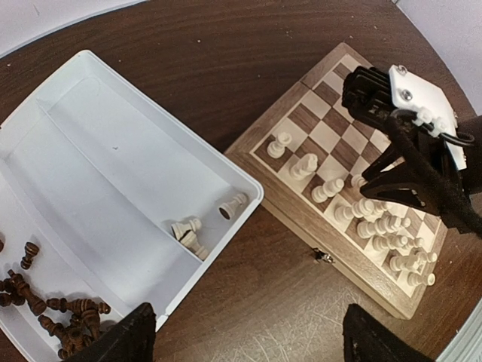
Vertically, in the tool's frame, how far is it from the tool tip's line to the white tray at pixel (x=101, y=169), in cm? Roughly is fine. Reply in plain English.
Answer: 1 centimetre up.
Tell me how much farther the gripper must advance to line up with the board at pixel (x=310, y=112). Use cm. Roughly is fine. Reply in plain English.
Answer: Roughly 22 centimetres.
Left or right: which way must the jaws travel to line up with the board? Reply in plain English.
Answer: Should be right.
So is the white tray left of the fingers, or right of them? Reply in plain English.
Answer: It's left for the white tray.
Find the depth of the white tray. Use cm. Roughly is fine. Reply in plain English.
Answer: It's roughly 23 centimetres from the lens.
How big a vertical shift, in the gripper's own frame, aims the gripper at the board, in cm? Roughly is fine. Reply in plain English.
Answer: Should be 5 centimetres up.
